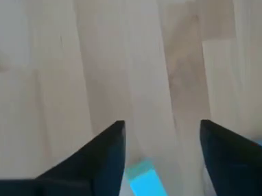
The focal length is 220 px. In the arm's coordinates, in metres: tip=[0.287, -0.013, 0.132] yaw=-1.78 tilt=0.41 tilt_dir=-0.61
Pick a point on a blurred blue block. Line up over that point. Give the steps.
Blurred blue block: pixel (146, 186)
Going straight down, the gripper lands at: (129, 111)
Offset right in the image ≈ 0.015 m
Offset up in the image ≈ -0.074 m
Image right, in the arm's axes = (cos(yaw), sin(yaw)) = (cos(-1.78), sin(-1.78)) = (-0.208, -0.978)
Image up, in the arm's axes = (-sin(yaw), cos(yaw)) = (0.978, -0.208)
Move = offset right × image right + offset up × image up = 0.015 × (-0.208, -0.978) + (-0.074) × (0.978, -0.208) = (-0.075, 0.001) m
Goal = tip + move = (0.287, -0.013) + (-0.075, 0.001) = (0.212, -0.012) m
Distance to move = √((-0.075)² + 0.001²) = 0.075 m
Lined up already (within 0.02 m)? 0.075 ≥ 0.02, so no
